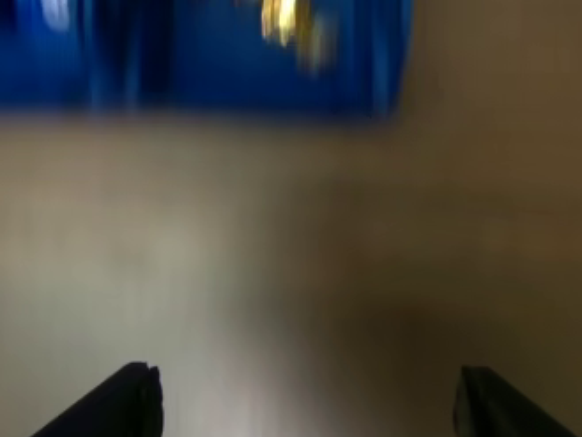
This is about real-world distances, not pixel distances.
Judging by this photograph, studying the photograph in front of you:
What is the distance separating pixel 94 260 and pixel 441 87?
0.172m

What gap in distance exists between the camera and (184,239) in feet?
0.831

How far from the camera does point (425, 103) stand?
259 millimetres

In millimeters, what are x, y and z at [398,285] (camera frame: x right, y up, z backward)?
(47, -29, -253)

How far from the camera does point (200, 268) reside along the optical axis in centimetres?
25.3

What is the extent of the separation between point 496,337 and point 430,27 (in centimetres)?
14.3

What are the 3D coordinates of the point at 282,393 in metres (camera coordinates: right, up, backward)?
(-0.003, -0.074, -0.250)

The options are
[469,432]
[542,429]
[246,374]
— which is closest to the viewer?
[542,429]

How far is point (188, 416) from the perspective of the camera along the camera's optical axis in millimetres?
249

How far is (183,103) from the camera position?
254mm

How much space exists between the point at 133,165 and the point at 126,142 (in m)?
0.011

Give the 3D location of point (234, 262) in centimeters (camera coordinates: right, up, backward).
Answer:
(-2.4, -1.9, -25.3)

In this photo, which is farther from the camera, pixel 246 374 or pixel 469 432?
pixel 246 374

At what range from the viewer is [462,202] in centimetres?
25.6

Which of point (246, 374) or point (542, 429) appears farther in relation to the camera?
point (246, 374)

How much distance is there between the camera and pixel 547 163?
0.846 feet

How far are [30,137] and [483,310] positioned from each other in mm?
213

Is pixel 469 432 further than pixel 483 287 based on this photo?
No

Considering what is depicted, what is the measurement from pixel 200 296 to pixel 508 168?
148mm

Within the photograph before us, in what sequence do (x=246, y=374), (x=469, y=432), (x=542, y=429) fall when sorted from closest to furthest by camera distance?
(x=542, y=429)
(x=469, y=432)
(x=246, y=374)

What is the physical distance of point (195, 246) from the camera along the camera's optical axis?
253 mm

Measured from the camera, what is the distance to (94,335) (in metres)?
0.250

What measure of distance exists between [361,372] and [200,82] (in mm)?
144
